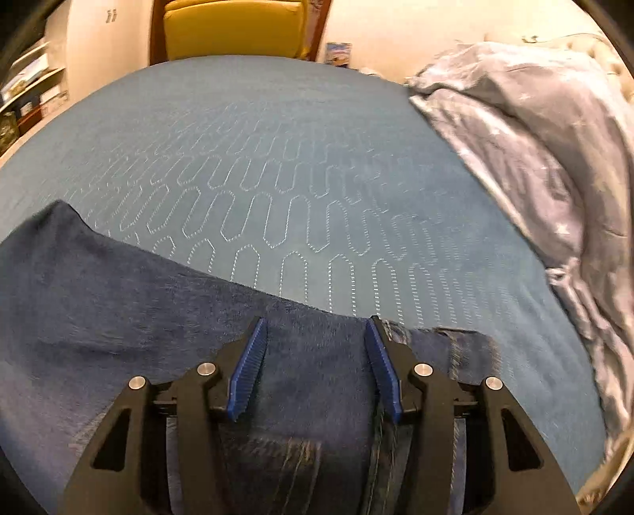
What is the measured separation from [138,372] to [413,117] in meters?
0.77

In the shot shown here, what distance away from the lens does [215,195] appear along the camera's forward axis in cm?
22.0

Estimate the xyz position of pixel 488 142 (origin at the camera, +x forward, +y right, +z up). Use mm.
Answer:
(389, 358, 261)

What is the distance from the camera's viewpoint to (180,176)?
8.99 inches

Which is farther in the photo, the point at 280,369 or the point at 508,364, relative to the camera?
the point at 508,364

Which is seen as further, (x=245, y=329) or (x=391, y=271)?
(x=391, y=271)

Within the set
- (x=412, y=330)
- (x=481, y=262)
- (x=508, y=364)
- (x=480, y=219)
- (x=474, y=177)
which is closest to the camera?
(x=412, y=330)

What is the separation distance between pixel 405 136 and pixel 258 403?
0.52 metres

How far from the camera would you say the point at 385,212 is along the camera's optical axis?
25.9 centimetres

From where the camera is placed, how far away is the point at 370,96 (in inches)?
24.76

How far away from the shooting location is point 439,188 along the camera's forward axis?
0.33m

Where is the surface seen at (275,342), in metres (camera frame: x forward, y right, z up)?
(0.108, -0.021, -0.036)

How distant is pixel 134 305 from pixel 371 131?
0.45 meters

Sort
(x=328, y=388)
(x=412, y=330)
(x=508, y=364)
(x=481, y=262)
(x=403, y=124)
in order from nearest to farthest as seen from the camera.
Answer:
(x=328, y=388) < (x=412, y=330) < (x=508, y=364) < (x=481, y=262) < (x=403, y=124)

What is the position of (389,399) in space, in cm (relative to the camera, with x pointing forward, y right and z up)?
(6.8, 2.2, -4.3)

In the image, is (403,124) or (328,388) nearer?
(328,388)

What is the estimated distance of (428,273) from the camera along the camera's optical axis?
0.720 feet

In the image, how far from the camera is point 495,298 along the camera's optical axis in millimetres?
221

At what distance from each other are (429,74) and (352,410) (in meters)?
1.13

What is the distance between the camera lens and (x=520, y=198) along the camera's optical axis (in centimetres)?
33.0

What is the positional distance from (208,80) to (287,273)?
0.69 m

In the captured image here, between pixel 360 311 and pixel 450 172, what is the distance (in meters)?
0.36

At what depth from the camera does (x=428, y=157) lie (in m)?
0.40
